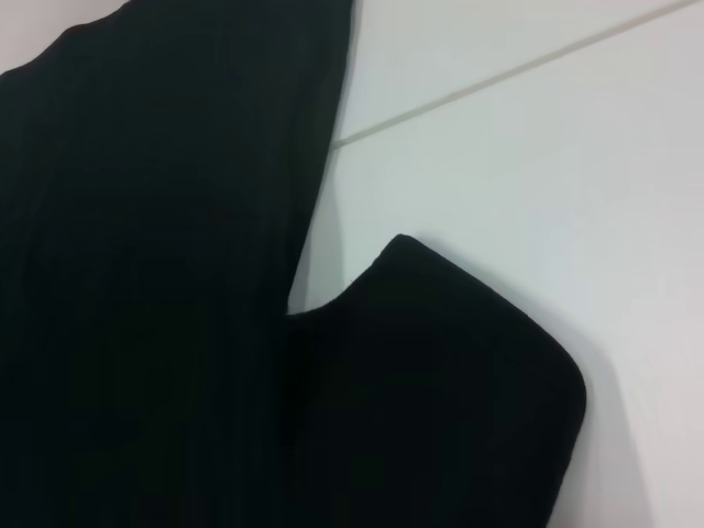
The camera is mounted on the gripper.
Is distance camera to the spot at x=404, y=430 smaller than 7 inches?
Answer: no
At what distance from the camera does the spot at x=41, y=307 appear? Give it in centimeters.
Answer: About 40.8 centimeters.
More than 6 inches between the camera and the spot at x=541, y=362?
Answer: yes
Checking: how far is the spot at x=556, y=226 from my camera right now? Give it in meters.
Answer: 0.261 meters from the camera.
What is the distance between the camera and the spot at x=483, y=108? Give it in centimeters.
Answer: About 31.9 centimeters.
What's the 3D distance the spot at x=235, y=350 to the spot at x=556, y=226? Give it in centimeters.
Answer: About 15.0 centimeters apart.
